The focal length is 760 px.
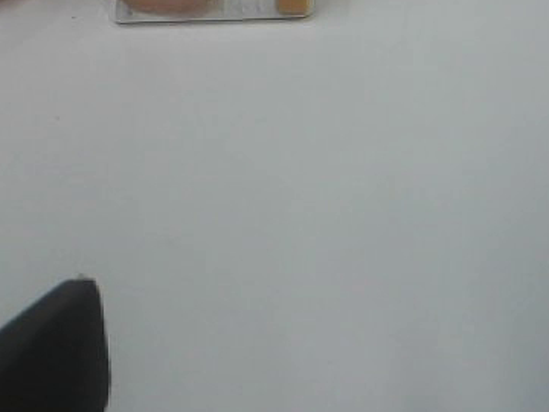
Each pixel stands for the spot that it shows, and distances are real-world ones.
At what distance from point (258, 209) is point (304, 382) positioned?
0.292 feet

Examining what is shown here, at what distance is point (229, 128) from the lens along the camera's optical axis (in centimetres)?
41.3

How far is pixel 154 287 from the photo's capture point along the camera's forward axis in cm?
37.1

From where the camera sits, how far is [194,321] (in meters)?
0.361

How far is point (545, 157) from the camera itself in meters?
0.389

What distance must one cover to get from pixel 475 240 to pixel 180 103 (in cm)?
17.6

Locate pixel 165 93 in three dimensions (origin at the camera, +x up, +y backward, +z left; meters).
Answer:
(0.063, -0.428, 0.061)

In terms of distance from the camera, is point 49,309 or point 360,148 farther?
point 360,148

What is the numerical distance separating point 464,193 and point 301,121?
9.6 cm

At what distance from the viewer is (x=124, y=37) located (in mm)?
451

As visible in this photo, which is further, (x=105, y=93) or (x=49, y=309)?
(x=105, y=93)

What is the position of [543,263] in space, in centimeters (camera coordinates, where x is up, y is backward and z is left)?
(-2.7, -36.0, -12.8)

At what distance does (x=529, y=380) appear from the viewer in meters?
0.335

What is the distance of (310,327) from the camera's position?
13.98 inches

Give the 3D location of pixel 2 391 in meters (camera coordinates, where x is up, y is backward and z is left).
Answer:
(-0.020, -0.092, 0.030)

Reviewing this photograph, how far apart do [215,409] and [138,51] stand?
211 mm

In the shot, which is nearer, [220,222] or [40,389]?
[40,389]

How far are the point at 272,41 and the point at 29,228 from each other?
0.543 ft

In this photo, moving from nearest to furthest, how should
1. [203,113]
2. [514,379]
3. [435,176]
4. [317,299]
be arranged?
[514,379] → [317,299] → [435,176] → [203,113]

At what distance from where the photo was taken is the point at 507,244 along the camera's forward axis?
1.203ft

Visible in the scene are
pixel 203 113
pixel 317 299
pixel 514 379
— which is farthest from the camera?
pixel 203 113

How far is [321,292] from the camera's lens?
36.3 centimetres

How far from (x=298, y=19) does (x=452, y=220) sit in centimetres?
15.8
